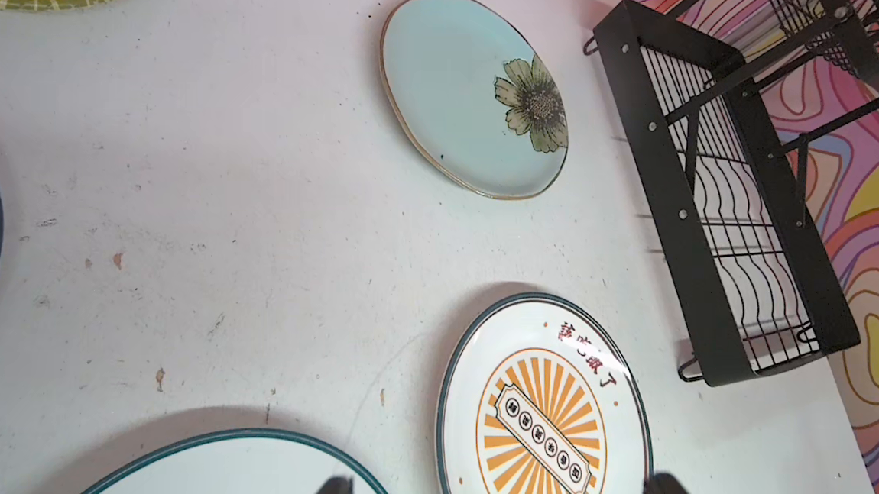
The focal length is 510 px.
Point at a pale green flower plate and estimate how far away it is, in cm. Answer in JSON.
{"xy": [468, 82], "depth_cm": 47.9}
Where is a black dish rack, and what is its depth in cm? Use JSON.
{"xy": [758, 288], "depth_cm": 62.1}
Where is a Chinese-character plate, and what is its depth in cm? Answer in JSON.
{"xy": [544, 460], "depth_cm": 37.5}
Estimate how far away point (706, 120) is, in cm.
70.6
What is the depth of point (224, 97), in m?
0.338
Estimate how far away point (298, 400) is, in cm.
29.7
